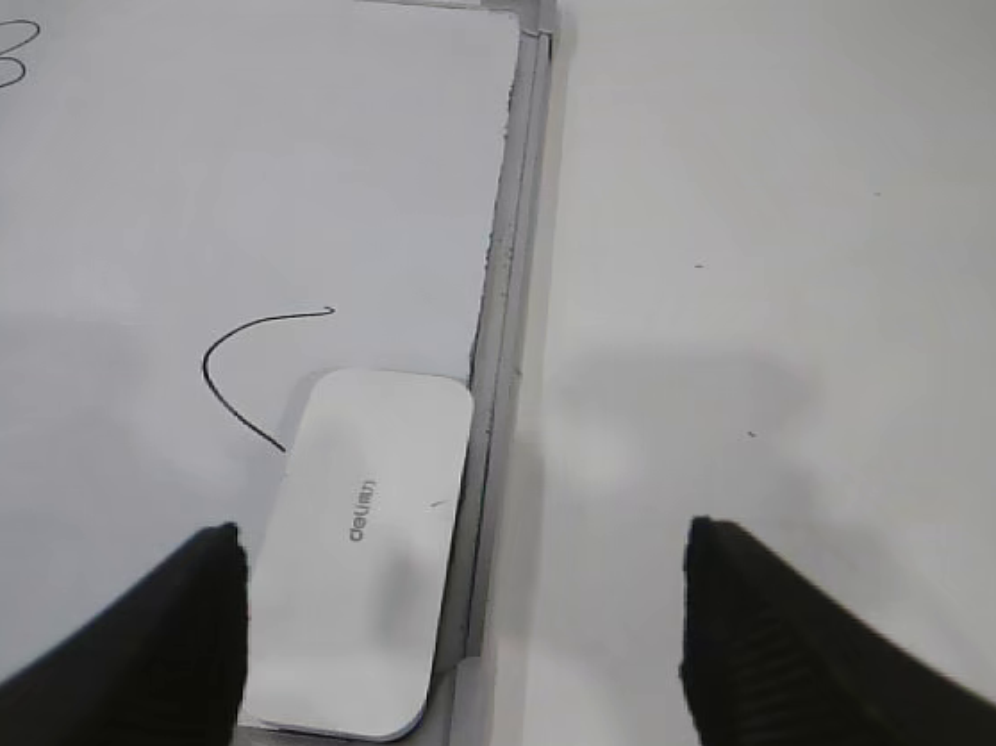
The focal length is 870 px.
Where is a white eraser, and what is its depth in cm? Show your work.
Pixel: (363, 552)
Opposite edges: (265, 537), (447, 567)
Apparent size = sqrt((447 - 265)^2 + (567 - 537)^2) = 184 px
Actual size: about 6.2 cm
Distance from the camera = focal length * actual size / apparent size = 870 * 6.2 / 184 = 29.3 cm
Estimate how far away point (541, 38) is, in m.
0.495
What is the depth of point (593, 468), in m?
0.349
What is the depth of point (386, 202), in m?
0.425
